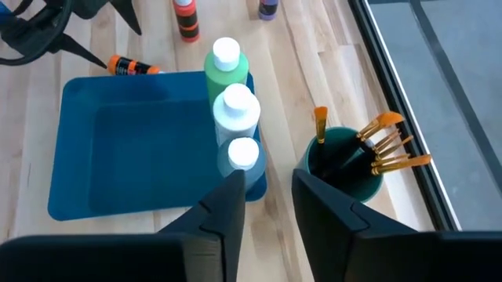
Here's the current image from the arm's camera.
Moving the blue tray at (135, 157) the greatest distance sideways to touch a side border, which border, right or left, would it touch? Right
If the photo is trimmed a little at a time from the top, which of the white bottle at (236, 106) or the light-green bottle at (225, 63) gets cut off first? The light-green bottle
